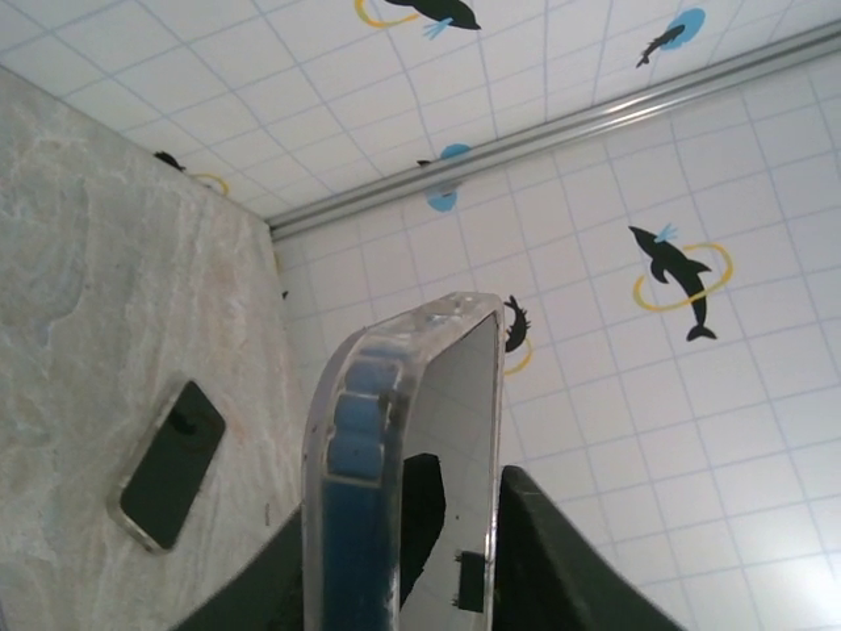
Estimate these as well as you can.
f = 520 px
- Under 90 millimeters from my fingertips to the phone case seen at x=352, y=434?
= Yes.
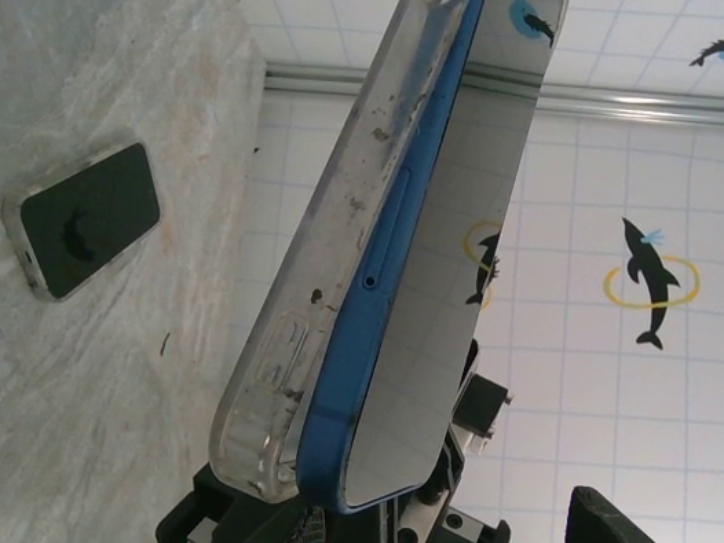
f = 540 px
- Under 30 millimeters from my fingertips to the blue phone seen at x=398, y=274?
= No.
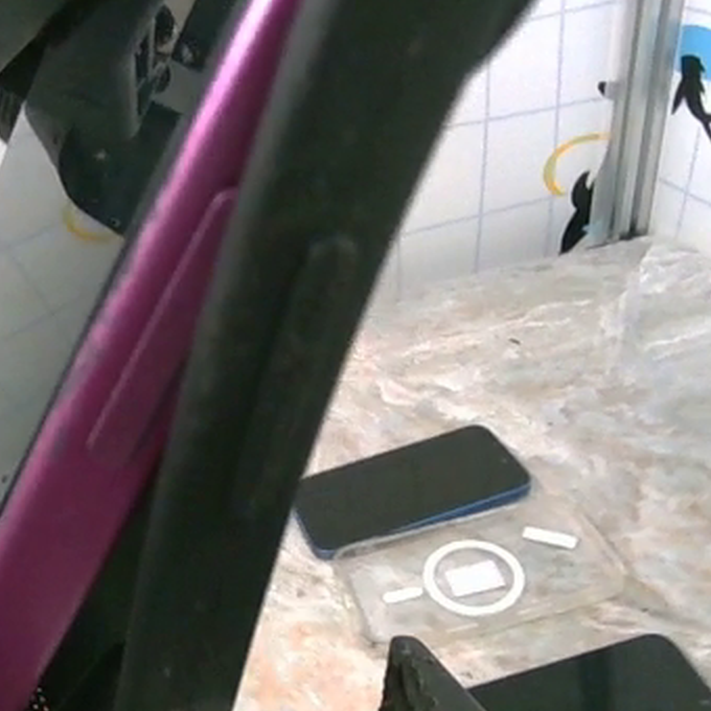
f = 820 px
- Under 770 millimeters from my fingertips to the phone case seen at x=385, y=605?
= Yes.
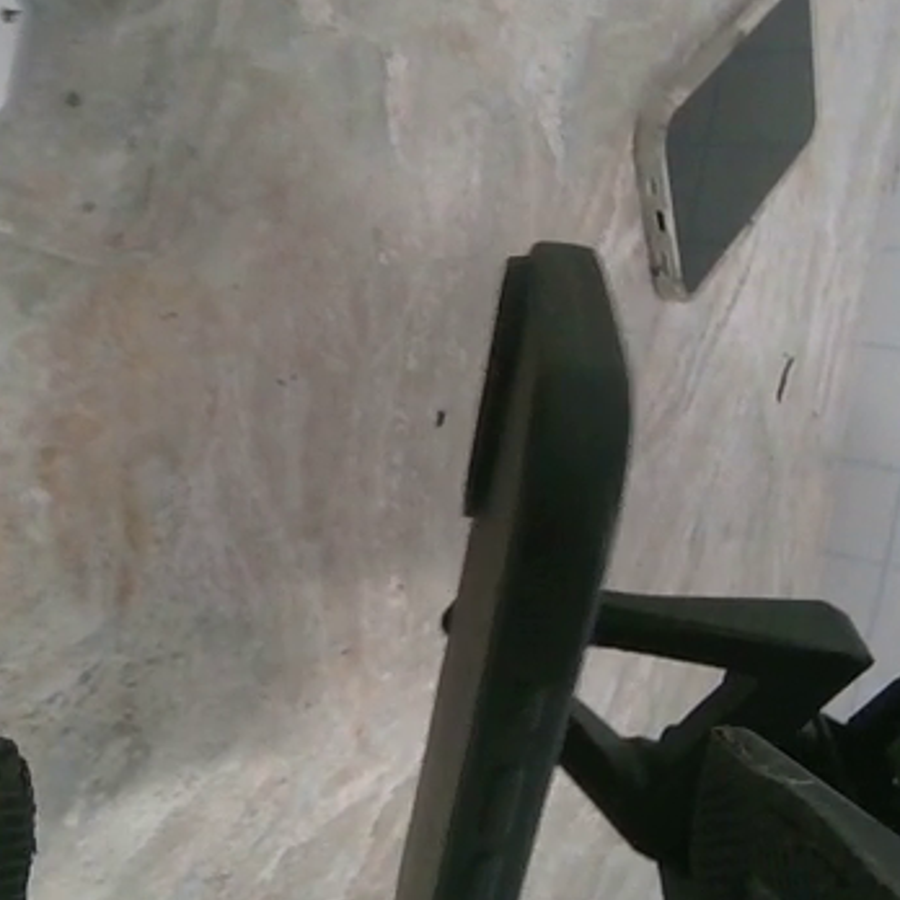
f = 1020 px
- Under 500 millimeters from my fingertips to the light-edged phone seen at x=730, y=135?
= Yes.
